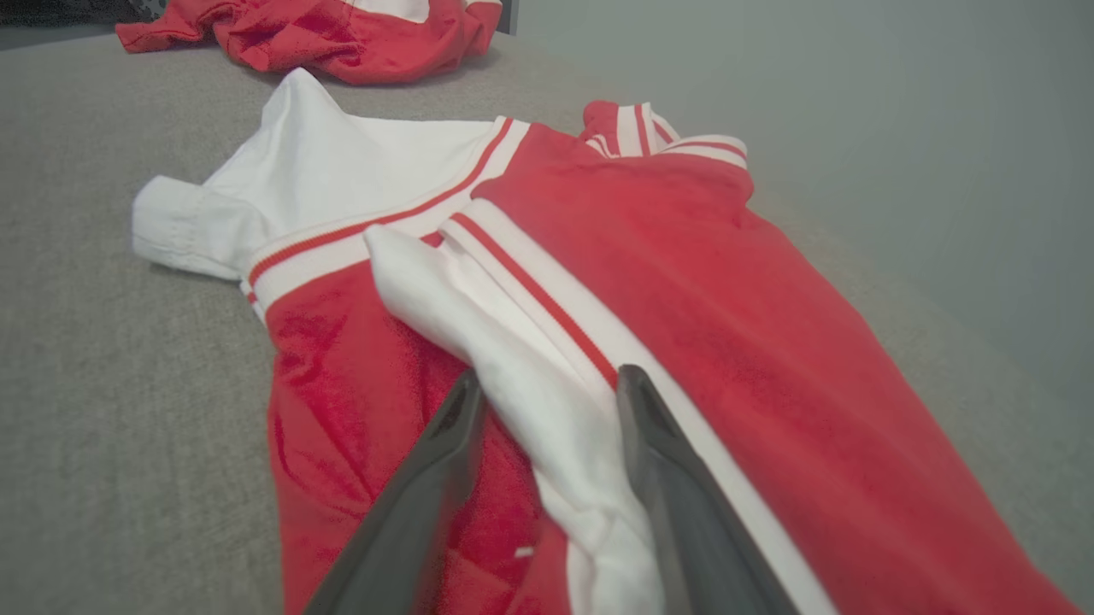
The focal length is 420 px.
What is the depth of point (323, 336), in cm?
10.4
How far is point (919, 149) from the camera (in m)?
0.360
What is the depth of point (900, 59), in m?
0.348
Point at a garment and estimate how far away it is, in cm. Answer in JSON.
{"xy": [279, 35], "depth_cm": 21.9}
